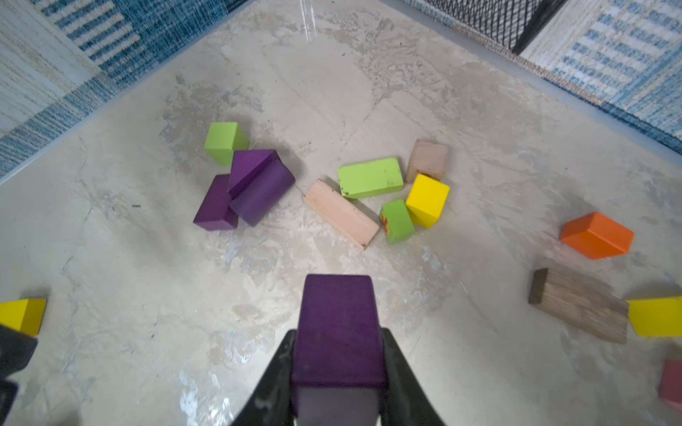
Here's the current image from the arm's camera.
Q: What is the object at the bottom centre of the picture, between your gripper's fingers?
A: A dark purple block
Q: Pixel (459, 142) is less than 20 inches from camera, true? Reply YES or NO.
A: YES.
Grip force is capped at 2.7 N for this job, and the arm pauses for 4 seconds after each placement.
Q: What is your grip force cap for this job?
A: 2.7 N
Q: the purple brick at (338, 306) or pixel (208, 222) nearer to camera
Use a full sentence.
A: Between the purple brick at (338, 306) and pixel (208, 222), the lens is nearest to the purple brick at (338, 306).
Q: I need to know if pixel (393, 97) is closer than 20 inches to the camera. Reply YES or NO.
A: YES.
Q: Say how far the purple brick at (338, 306) is from pixel (293, 334). Use a full sentence.
A: The segment joining the purple brick at (338, 306) and pixel (293, 334) has a length of 0.8 inches.
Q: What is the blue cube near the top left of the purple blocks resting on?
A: That cube is green, not blue; it's on the floor.
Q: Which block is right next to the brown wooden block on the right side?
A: A yellow block is right next to the brown wooden block.
